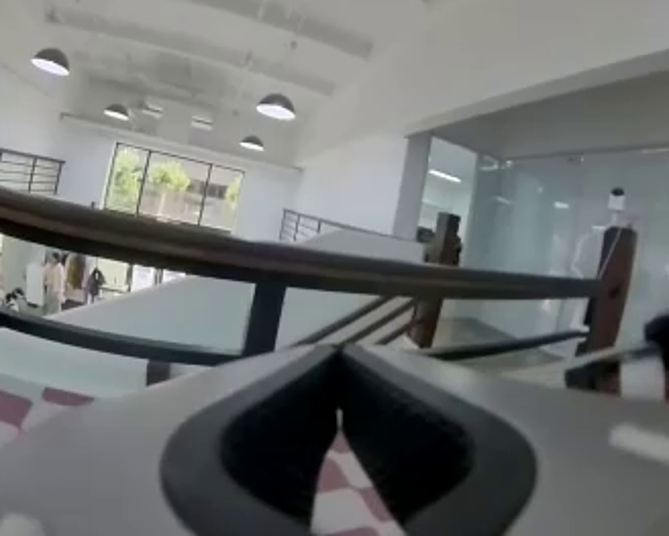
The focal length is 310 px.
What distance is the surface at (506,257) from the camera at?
approximately 4.00 m
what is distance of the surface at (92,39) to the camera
approximately 3.37 m
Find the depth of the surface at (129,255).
approximately 0.46 m
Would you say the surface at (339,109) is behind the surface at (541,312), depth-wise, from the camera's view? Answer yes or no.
yes
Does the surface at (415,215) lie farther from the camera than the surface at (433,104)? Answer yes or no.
yes
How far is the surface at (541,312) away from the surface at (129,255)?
approximately 4.10 m
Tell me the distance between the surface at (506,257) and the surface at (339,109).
approximately 3.56 m
